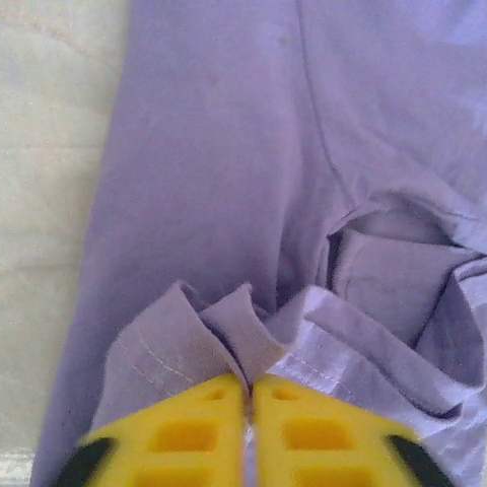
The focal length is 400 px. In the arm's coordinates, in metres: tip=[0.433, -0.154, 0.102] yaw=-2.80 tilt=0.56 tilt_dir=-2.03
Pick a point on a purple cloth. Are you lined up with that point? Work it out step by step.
Purple cloth: at (314, 190)
Spot straight below the gripper: (169, 316)
Gap right in the image: about 0.059 m
Gap up in the image: about 0.052 m
Image right, in the arm's axes = (cos(yaw), sin(yaw)) = (cos(-2.80), sin(-2.80)) = (-0.942, -0.335)
Image up, in the arm's axes = (-sin(yaw), cos(yaw)) = (0.335, -0.942)
Move = gap right * image right + gap up * image up = 0.059 * (-0.942, -0.335) + 0.052 * (0.335, -0.942) = (-0.038, -0.069) m
New position = tip + move = (0.433, -0.154) + (-0.038, -0.069) = (0.395, -0.223) m
Length of the move = sqrt((-0.038)^2 + (-0.069)^2) = 0.079 m
Lined up (within 0.02 m)? 0.079 >= 0.02, so no
